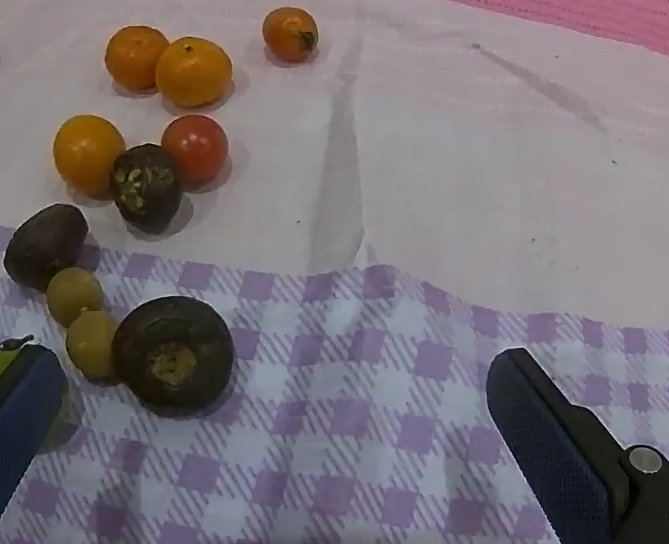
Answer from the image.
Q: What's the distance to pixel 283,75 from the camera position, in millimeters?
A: approx. 266 mm
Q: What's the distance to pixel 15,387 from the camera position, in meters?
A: approx. 0.080 m
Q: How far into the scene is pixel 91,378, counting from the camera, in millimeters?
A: approx. 174 mm
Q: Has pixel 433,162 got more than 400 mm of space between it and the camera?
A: no
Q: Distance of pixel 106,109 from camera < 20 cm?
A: no
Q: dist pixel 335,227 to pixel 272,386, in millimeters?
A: approx. 73 mm
